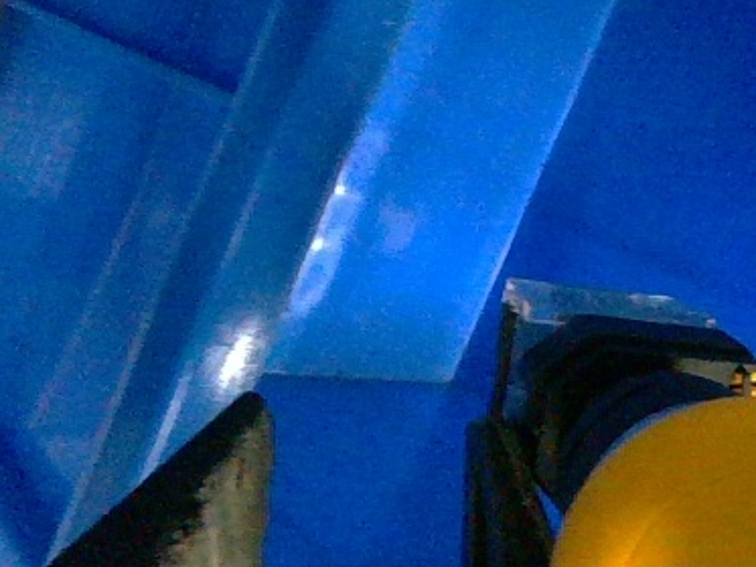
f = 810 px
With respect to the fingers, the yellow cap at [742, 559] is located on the right.
